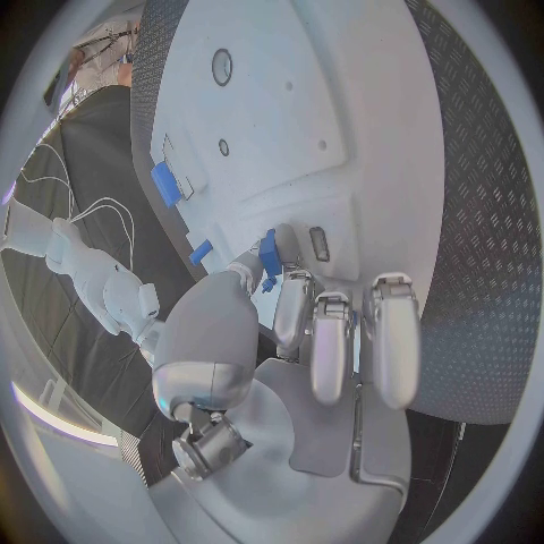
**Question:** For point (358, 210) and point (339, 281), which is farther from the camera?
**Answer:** Point (339, 281) is further.

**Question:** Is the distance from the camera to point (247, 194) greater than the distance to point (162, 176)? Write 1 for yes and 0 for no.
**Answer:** 0

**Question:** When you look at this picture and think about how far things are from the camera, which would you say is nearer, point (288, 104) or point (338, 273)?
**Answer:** Point (288, 104), I think.

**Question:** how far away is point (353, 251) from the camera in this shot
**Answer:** It's 97 millimeters away.

